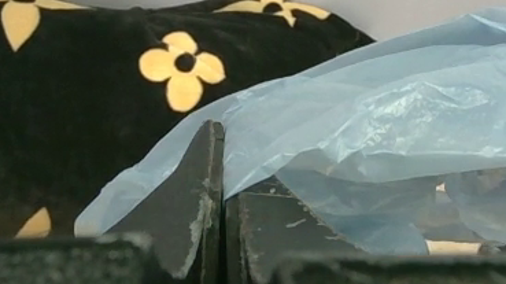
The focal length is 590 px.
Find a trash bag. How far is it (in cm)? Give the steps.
Pixel: (505, 125)
Edges: (399, 37), (431, 238)
Span in pixels = √((431 - 399)² + (238 - 37)²) = 204 px
Actual span ≈ 4.9 cm
Distance = focal length · actual span / span in pixels = 590 · 4.9 / 204 = 14.2 cm
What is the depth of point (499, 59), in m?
0.136
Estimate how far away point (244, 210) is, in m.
0.089
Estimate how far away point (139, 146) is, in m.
0.629
